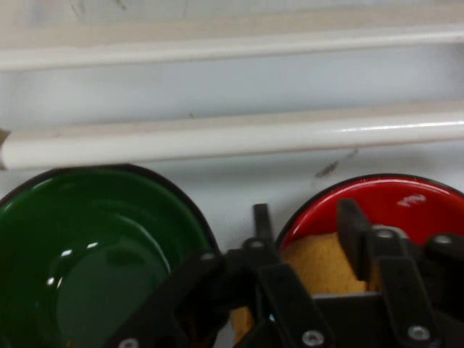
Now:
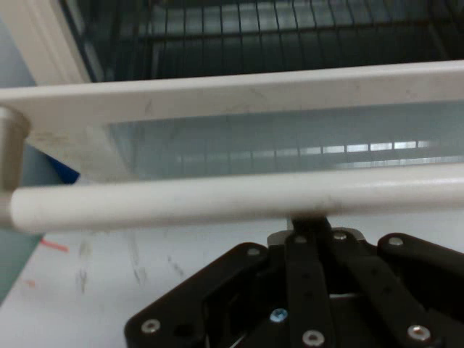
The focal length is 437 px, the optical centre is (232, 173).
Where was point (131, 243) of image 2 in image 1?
out of view
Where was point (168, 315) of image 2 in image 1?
on the gripper
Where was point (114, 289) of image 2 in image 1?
[53, 25]
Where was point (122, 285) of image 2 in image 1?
[61, 21]
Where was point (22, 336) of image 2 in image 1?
out of view
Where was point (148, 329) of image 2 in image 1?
on the gripper
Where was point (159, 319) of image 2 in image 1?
on the gripper
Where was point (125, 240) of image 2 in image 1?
out of view
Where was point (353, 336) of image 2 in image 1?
on the gripper
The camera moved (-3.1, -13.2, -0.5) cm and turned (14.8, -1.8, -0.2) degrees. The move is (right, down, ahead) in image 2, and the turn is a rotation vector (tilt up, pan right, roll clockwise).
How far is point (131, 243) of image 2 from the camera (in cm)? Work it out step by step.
Match in image 1: out of view, so can't triangulate
Estimated depth ≈ 44.1 cm
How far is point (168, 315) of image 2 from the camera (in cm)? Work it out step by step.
Match in image 1: it moves with the camera, so can't triangulate
Estimated depth ≈ 11.1 cm
